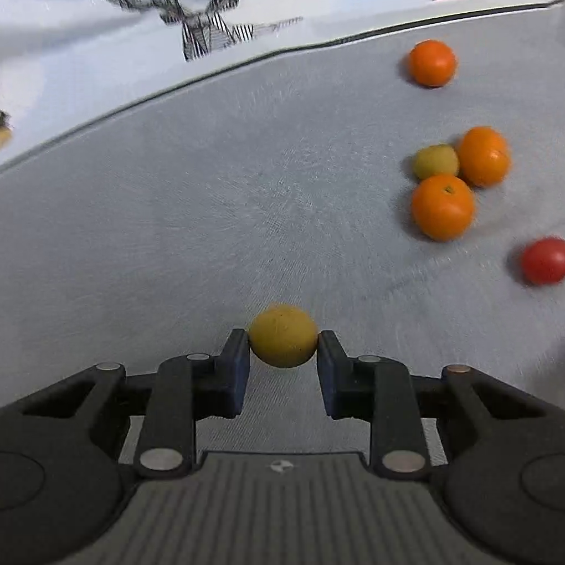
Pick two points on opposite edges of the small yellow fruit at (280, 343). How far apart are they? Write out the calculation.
True size ≈ 2.3 cm
Endpoints: (277, 367), (287, 305)
Apparent size = √((287 - 277)² + (367 - 305)²) = 63 px
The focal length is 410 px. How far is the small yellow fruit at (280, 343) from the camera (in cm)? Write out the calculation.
Distance = focal length × true size / apparent size = 410 × 2.3 / 63 = 15.0 cm
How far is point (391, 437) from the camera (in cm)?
6.7
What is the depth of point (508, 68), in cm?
29.2
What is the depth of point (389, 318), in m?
0.218
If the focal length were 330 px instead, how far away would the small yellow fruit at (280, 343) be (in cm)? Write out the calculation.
Distance = focal length × true size / apparent size = 330 × 2.3 / 63 = 12.0 cm
